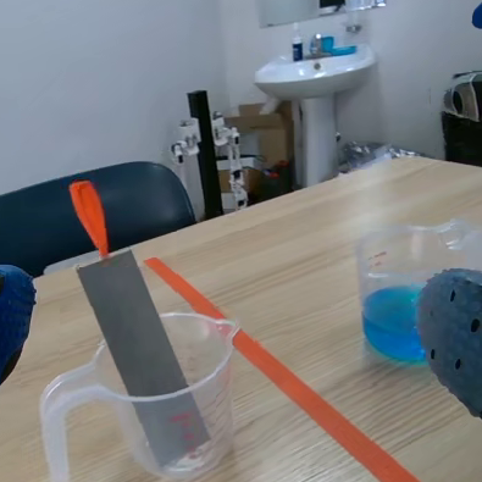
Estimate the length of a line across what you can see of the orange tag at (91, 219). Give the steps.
True size ~ 5.6 cm
Edge pixels: (79, 181), (104, 256)
Apparent size = sqrt((104 - 79)**2 + (256 - 181)**2) = 79 px
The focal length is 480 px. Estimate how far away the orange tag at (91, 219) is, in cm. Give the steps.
Depth = focal length * true size / apparent size = 480 * 5.6 / 79 = 34.0 cm
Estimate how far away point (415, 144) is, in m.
2.43
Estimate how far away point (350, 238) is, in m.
0.60
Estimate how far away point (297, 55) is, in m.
2.42
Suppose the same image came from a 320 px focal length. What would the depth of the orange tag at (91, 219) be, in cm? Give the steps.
Depth = focal length * true size / apparent size = 320 * 5.6 / 79 = 22.7 cm
